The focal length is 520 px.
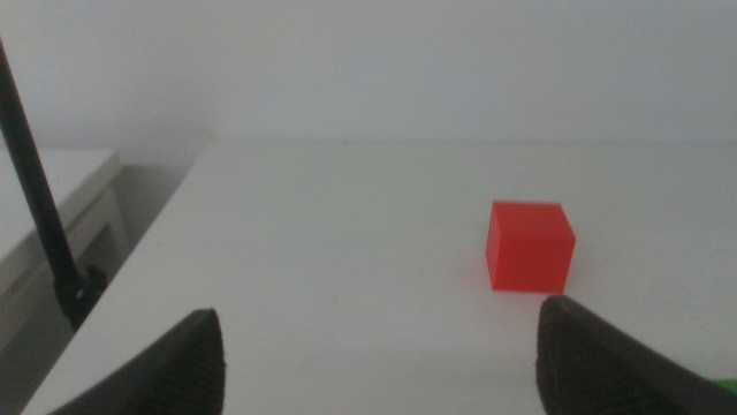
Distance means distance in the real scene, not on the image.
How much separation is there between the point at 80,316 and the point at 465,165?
1.376 ft

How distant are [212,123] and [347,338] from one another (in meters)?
0.38

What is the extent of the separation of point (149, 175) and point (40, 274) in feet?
0.73

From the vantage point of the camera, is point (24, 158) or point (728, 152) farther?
point (728, 152)

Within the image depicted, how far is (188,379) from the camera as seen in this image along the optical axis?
0.317ft

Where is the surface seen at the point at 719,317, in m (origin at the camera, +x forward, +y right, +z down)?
(0.365, 0.245, 0.077)

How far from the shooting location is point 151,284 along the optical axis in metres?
0.41

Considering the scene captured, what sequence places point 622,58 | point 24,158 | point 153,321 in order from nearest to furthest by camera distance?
1. point 153,321
2. point 24,158
3. point 622,58

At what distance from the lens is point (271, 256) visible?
437 mm

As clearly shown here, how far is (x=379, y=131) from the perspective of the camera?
630 mm

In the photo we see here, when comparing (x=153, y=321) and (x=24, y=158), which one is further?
(x=24, y=158)

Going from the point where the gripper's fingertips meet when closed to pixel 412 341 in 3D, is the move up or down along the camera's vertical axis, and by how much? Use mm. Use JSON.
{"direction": "down", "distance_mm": 59}

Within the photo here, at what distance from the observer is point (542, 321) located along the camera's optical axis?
11.6 cm

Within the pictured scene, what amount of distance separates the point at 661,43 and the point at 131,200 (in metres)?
0.67

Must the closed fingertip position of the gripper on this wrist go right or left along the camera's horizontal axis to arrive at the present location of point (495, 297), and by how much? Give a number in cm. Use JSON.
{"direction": "right", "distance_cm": 9.2}

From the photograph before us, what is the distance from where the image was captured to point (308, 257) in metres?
0.43

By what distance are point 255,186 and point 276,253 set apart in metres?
0.14

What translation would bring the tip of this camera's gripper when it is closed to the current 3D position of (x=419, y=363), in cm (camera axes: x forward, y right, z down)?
(21.4, 2.9, 6.8)

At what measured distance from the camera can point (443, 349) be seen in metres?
0.34

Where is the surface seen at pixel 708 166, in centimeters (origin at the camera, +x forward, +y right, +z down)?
(59.0, 38.4, -4.6)

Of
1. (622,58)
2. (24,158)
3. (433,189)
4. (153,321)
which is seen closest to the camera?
(153,321)

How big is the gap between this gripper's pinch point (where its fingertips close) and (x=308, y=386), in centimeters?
21.7

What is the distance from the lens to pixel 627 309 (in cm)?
37.6

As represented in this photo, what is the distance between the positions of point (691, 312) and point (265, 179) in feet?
1.34

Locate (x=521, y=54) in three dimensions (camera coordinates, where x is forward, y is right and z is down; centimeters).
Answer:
(58.9, 17.2, -17.2)

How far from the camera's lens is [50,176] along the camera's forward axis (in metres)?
0.55

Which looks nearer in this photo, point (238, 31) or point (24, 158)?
point (24, 158)
